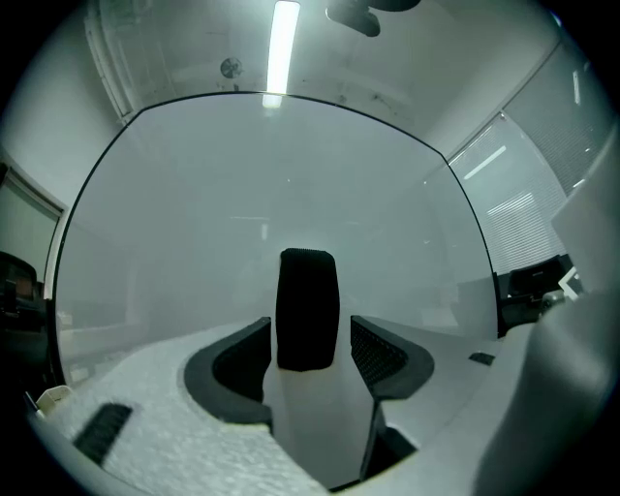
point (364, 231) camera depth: 18.5 cm
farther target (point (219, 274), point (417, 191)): Point (417, 191)
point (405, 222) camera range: 21.5 cm
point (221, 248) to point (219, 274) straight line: 2.6 cm
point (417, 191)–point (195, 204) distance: 38.8 cm
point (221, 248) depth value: 13.3 cm
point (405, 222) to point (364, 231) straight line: 9.3 cm
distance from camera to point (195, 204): 13.9 cm
